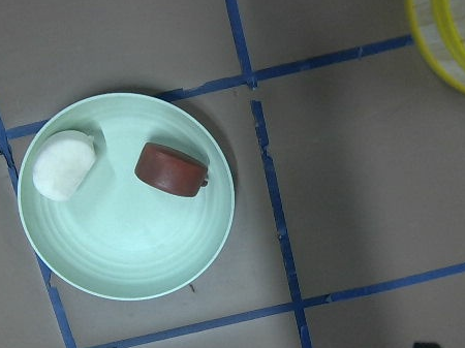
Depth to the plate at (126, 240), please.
Roughly 45.7 centimeters from the viewpoint.
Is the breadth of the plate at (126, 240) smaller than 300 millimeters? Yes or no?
yes
